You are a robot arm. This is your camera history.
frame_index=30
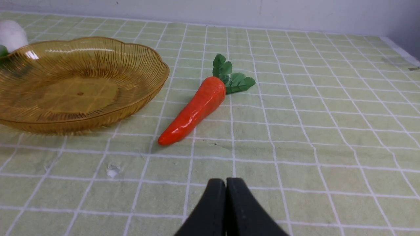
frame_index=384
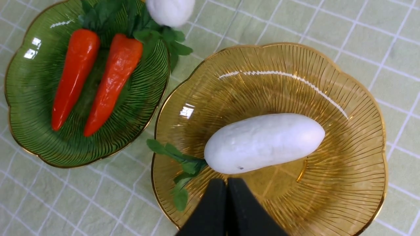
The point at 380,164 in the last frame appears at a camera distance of 11.5 in.
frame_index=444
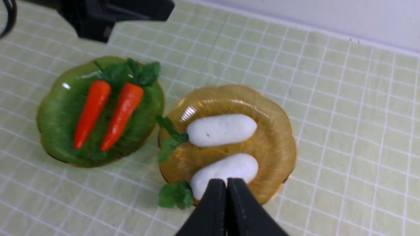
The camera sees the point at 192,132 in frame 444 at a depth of 20.7 in.
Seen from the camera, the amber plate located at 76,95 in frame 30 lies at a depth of 16.9 in.
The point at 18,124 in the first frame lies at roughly 12.2 in from the camera.
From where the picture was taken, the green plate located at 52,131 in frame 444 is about 22.9 in away.
